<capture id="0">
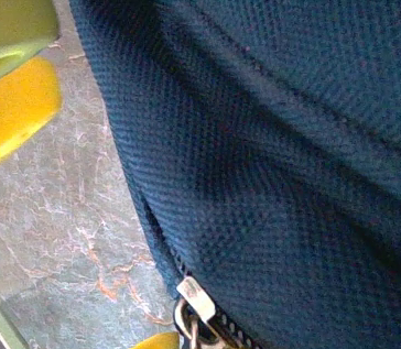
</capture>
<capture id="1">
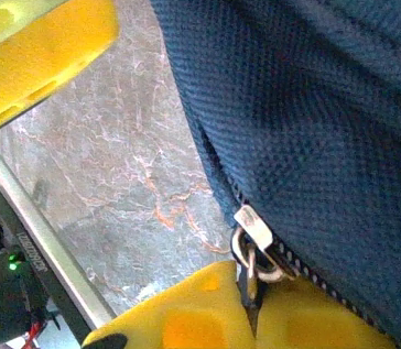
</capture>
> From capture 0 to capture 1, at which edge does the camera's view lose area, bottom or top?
Top.
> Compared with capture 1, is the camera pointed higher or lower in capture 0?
Higher.
